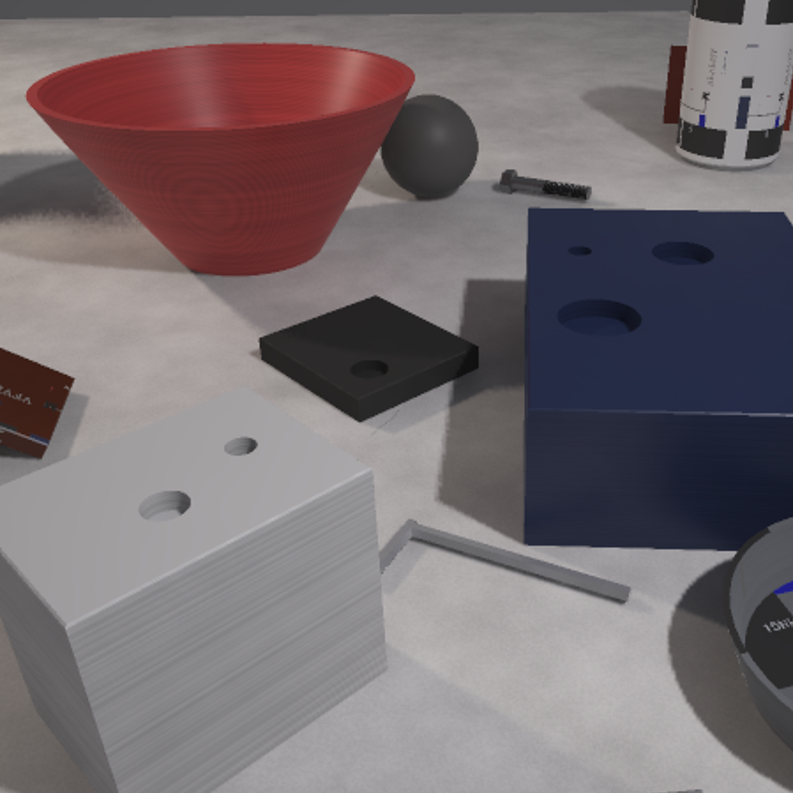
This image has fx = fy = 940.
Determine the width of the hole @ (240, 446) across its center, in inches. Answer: 0.3
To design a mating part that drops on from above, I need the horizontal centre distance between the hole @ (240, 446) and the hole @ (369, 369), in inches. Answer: 5.3
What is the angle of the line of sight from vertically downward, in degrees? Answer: 59
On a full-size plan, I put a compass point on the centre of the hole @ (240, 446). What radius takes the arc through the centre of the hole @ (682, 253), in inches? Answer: 8.0
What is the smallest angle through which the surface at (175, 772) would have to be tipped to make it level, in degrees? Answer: 90
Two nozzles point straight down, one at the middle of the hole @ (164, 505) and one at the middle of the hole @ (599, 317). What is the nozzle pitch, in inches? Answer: 6.4
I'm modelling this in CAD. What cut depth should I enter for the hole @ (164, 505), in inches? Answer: 0.2
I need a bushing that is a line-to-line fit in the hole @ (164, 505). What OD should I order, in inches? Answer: 0.4
